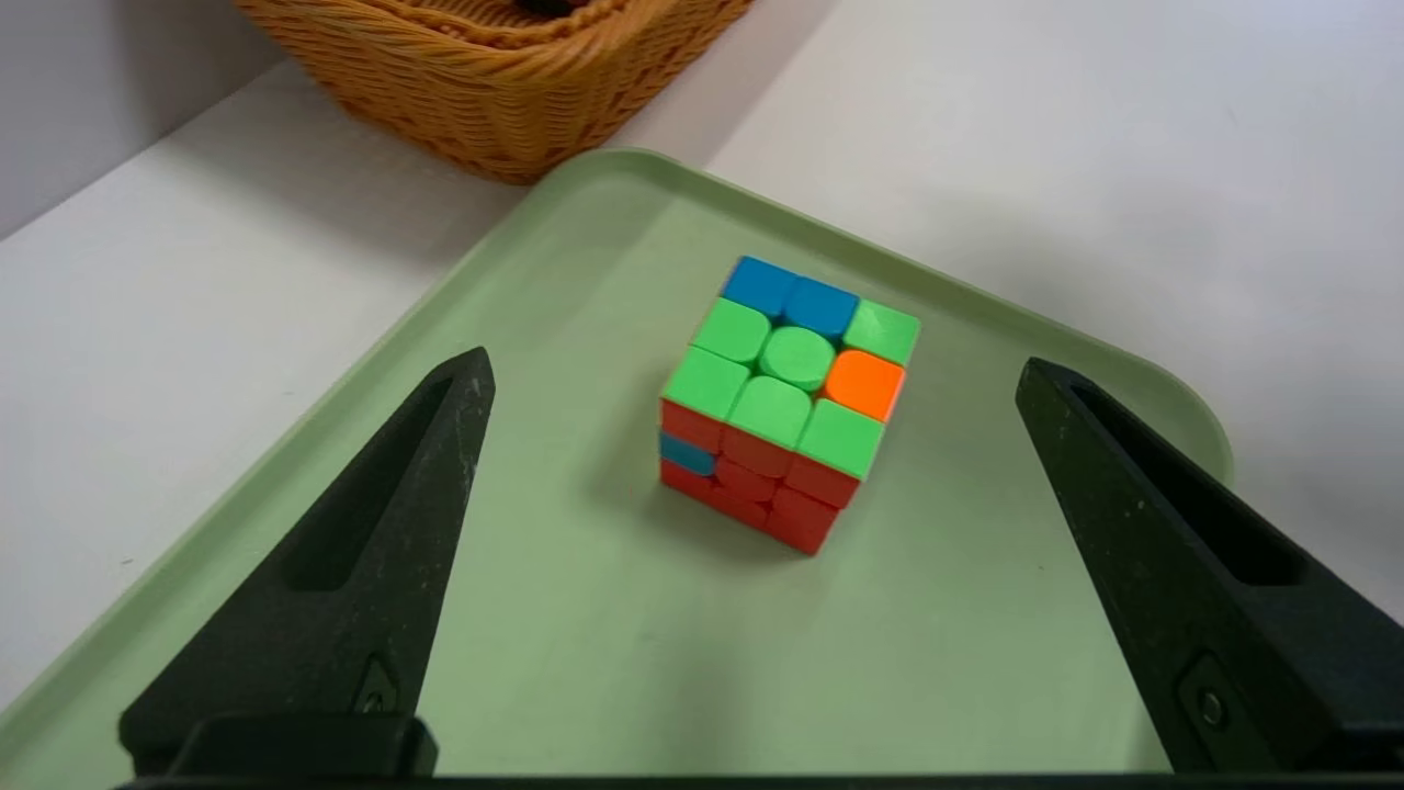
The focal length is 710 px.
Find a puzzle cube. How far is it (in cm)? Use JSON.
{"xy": [791, 402], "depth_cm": 18.1}
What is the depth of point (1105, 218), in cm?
30.6
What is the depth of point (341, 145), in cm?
31.2
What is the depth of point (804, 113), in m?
0.34
